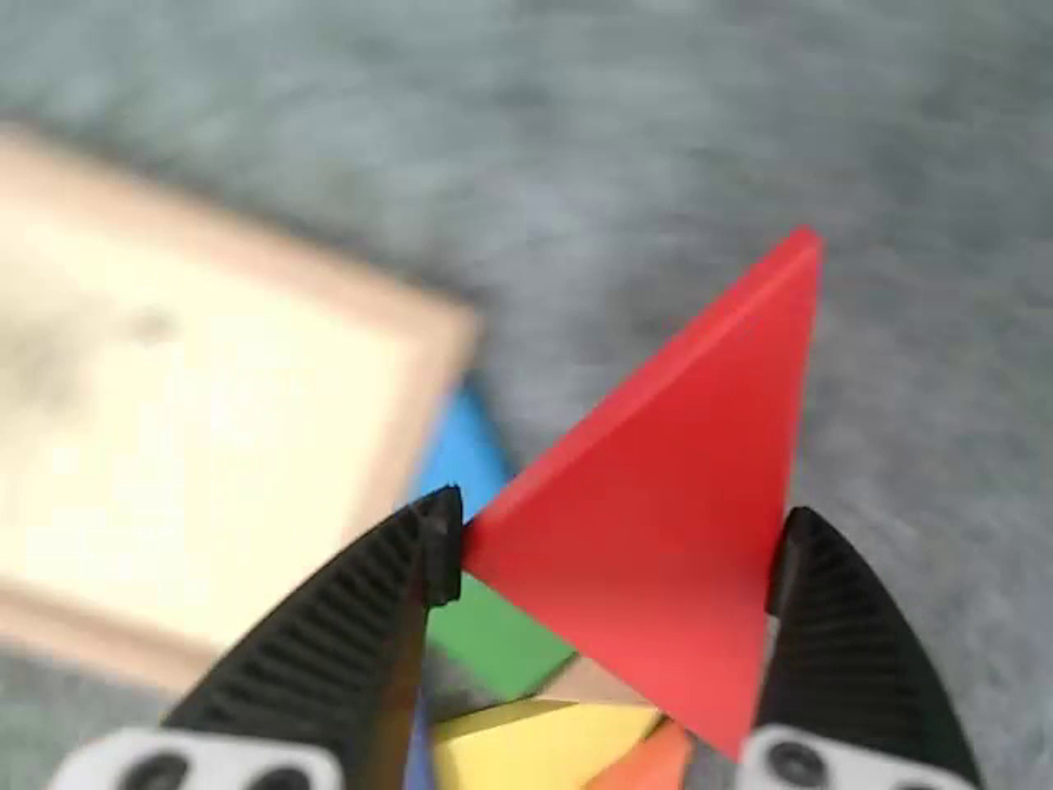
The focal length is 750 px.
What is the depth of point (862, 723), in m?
0.078
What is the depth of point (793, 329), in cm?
10.4
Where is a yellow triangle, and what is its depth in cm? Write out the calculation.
Location: (547, 744)
Edges: (435, 745), (632, 745)
Apparent size = 632 - 435 = 197 px
Actual size ~ 5.1 cm
Depth = focal length * actual size / apparent size = 750 * 5.1 / 197 = 19.4 cm
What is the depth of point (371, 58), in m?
0.146
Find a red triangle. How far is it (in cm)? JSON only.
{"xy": [634, 539], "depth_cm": 11.5}
